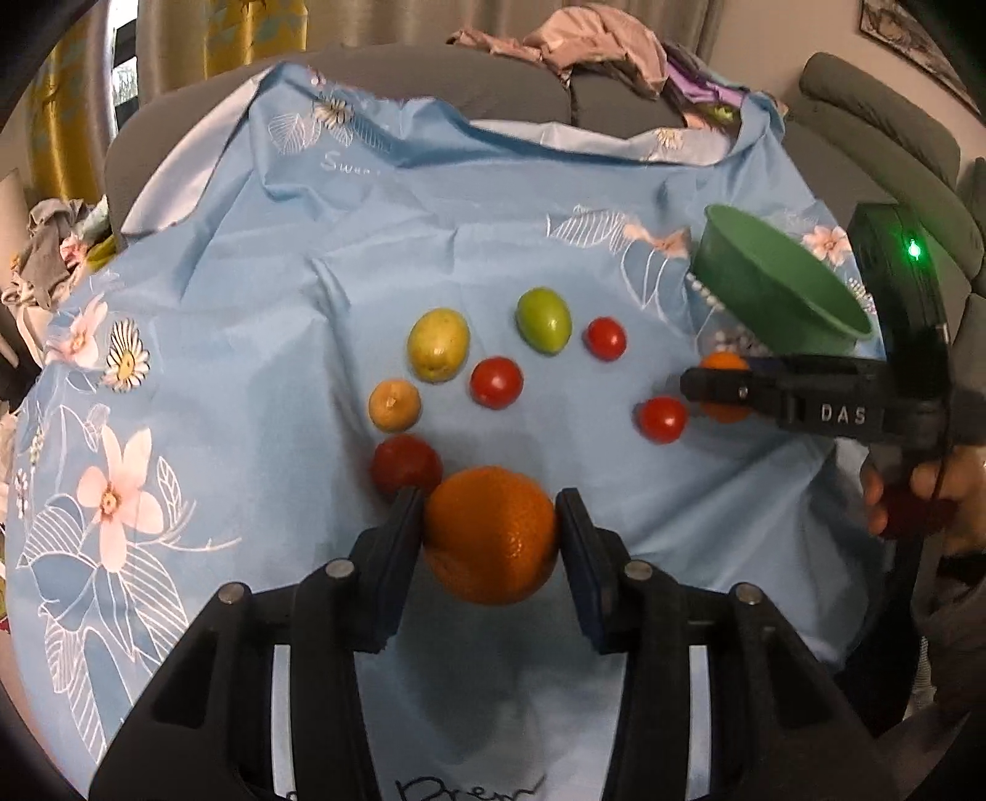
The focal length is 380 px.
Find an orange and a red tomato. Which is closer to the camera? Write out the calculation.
Orange: pixel (491, 540), depth ≈ 9.8 cm
Red tomato: pixel (498, 379), depth ≈ 19.5 cm
Compare the depths: 9.8 < 19.5
Closer: orange
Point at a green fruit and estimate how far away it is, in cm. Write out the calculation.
Position in the image: (542, 315)
Endpoints: (521, 297), (566, 343)
Span in pixels = √((566 − 521)² + (343 − 297)²) = 64 px
True span ≈ 4.1 cm
Depth = focal length × true span ÷ span in pixels = 380 × 4.1 ÷ 64 = 24.3 cm
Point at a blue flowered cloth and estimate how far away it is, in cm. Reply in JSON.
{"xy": [196, 437], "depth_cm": 16.1}
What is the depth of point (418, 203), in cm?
32.7
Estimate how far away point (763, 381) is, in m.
0.144
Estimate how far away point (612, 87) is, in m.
0.486
